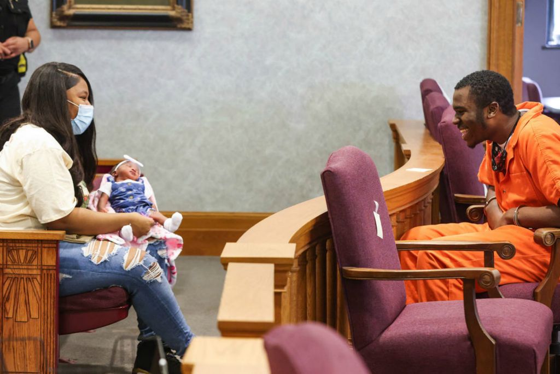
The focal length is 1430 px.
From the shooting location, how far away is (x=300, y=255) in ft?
13.5

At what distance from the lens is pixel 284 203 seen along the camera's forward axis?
392 inches

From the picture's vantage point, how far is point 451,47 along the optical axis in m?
9.70

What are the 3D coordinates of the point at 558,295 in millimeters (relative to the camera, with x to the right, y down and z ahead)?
(942, 367, 4829)

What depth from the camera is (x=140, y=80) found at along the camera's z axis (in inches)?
382

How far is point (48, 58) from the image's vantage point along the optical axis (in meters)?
9.67

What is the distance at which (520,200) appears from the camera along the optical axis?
5274 millimetres

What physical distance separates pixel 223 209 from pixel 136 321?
262 centimetres

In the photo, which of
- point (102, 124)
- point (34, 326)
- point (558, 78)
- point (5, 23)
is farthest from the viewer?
point (558, 78)

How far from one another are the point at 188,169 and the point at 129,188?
12.3 feet

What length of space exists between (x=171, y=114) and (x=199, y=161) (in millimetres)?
375

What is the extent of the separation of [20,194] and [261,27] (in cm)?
473

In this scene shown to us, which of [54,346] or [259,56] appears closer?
[54,346]

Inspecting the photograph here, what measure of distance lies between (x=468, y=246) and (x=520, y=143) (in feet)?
1.70

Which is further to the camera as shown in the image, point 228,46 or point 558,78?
point 558,78

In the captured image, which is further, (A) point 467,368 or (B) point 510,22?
(B) point 510,22

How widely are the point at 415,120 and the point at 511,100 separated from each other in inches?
167

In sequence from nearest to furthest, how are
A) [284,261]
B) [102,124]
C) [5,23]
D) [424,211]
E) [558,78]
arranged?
[284,261] → [424,211] → [5,23] → [102,124] → [558,78]

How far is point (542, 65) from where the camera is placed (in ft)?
64.7

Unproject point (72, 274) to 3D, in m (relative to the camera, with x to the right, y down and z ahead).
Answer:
(-0.74, 0.31, 5.07)

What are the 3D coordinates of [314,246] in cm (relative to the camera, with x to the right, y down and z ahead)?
(11, 18, 436)

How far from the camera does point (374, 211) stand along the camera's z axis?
421 cm

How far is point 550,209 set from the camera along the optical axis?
4.96 metres
